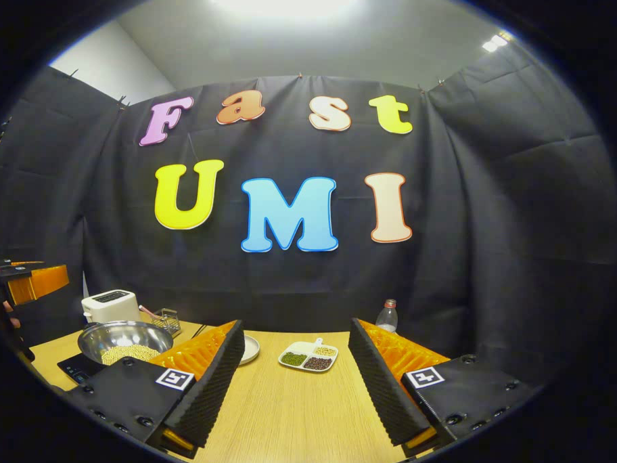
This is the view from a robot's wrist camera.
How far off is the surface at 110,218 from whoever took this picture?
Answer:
Its depth is about 731 millimeters.
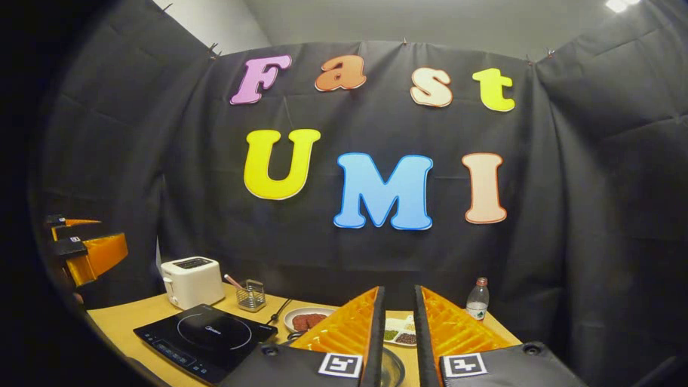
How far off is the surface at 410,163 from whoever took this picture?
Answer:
Its depth is about 859 millimeters.
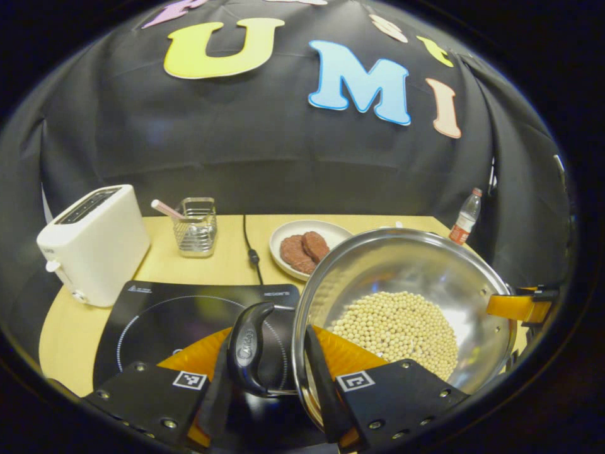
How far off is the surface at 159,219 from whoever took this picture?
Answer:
Its depth is about 510 millimeters.
